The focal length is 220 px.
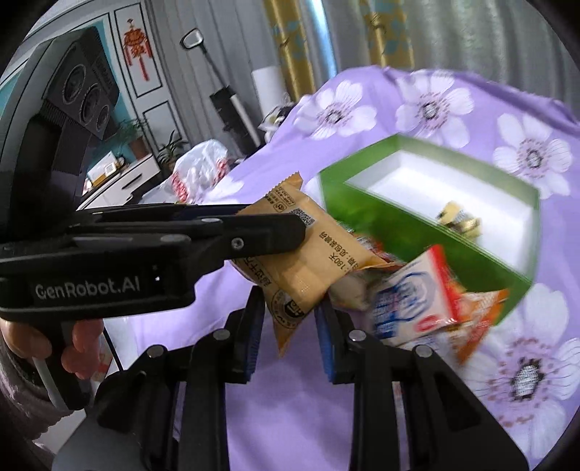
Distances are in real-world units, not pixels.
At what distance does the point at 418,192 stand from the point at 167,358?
36.4 centimetres

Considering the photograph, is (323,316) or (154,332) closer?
(323,316)

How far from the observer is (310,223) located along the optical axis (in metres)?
0.115

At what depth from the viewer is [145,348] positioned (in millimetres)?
196

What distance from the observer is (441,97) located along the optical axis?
36.9cm

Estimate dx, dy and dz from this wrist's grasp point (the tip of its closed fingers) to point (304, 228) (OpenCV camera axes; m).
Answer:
(0.005, -0.040, -0.022)

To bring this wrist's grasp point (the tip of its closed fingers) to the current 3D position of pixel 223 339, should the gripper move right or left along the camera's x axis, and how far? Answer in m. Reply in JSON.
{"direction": "left", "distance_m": 0.026}

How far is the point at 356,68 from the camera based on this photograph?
54.2 cm

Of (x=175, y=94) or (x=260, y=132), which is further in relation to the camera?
(x=175, y=94)

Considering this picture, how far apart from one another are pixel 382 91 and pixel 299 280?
1.990ft

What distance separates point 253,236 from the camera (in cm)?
8.4

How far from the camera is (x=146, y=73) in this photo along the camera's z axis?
1.413 m

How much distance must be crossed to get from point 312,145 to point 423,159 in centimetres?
27.6

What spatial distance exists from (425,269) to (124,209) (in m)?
0.205

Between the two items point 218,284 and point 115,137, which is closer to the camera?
point 218,284

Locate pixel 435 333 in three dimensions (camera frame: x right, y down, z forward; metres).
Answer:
(0.105, 0.070, 0.126)

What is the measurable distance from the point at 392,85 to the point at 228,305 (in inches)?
24.44

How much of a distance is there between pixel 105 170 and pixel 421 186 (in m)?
2.229

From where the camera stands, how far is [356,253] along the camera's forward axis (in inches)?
4.10

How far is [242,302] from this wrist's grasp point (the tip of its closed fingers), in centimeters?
12.0

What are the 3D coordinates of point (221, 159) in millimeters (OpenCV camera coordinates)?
(-258, -287, 767)

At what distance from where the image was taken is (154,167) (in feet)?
5.645

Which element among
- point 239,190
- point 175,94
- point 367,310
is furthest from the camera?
point 175,94

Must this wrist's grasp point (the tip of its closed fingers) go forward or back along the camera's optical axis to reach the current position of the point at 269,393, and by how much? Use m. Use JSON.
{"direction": "forward", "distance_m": 0.021}

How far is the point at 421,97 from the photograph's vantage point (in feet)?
1.324

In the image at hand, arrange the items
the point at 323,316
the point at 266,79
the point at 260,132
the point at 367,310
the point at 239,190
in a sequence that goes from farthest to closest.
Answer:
the point at 260,132
the point at 266,79
the point at 239,190
the point at 367,310
the point at 323,316

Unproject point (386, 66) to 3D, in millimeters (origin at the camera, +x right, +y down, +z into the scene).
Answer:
(406, -725, 674)
